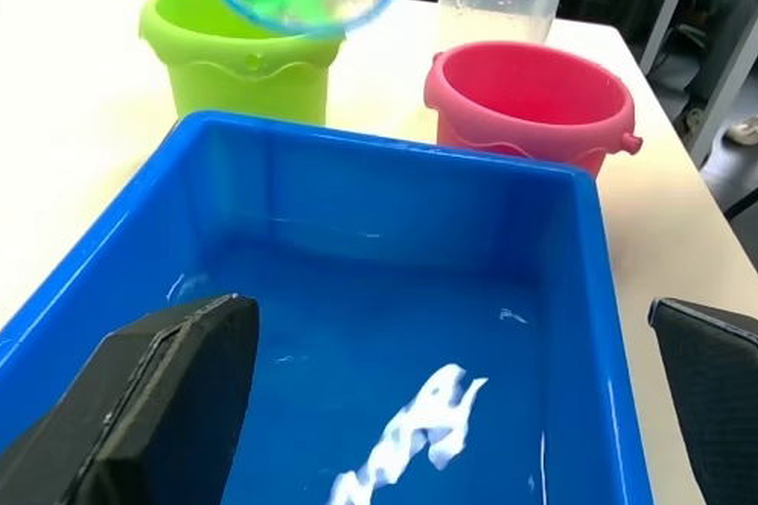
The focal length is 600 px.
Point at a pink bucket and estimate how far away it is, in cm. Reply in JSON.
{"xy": [516, 99], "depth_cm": 38.1}
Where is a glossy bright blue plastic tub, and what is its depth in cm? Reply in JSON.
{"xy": [394, 259], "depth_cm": 29.4}
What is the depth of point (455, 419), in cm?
23.3
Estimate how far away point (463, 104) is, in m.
0.277
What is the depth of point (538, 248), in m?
0.282
